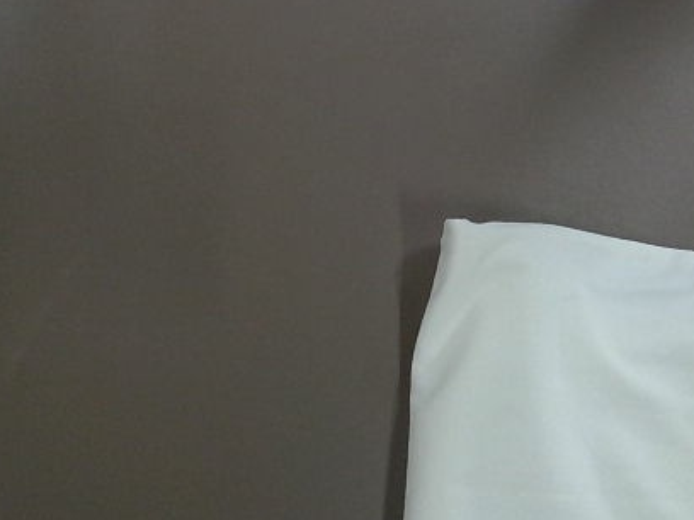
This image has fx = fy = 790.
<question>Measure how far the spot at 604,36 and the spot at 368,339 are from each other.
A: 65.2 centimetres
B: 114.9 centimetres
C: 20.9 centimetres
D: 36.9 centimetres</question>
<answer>C</answer>
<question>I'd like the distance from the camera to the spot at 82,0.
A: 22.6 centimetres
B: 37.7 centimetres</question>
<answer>B</answer>
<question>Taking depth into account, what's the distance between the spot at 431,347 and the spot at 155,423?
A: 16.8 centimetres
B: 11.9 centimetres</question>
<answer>B</answer>
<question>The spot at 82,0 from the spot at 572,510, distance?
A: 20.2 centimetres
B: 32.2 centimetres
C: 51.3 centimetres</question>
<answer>B</answer>
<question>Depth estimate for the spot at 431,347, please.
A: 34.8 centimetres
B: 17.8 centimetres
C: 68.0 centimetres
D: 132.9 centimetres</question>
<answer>A</answer>
